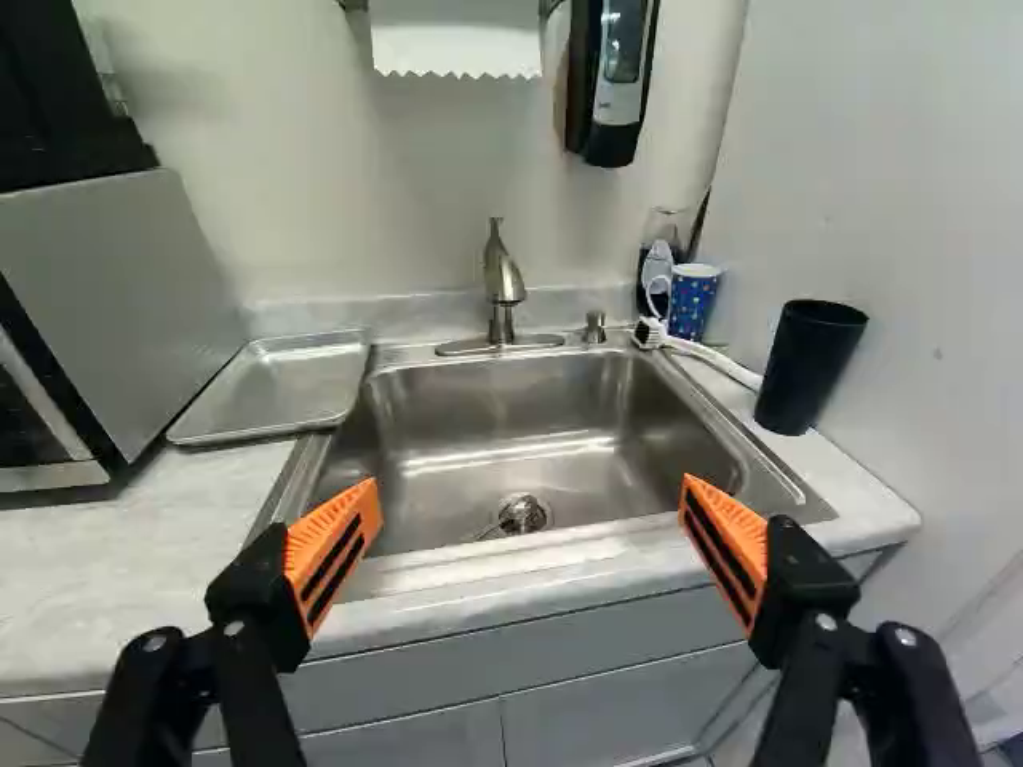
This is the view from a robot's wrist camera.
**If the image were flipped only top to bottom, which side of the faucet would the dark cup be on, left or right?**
right

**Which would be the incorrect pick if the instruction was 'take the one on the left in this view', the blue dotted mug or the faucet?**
the blue dotted mug

